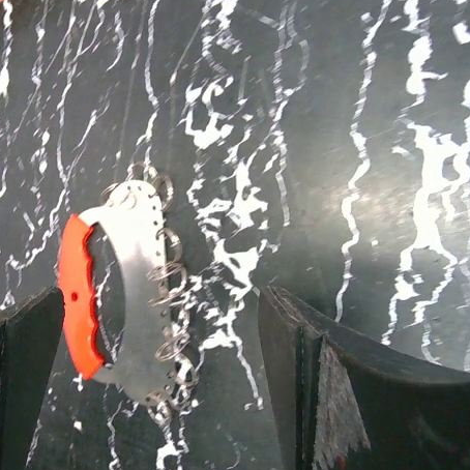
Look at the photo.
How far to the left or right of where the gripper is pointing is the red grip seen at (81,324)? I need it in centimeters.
left by 6.3 cm
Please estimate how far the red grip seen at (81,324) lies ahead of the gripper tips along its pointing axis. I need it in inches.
2.4 in
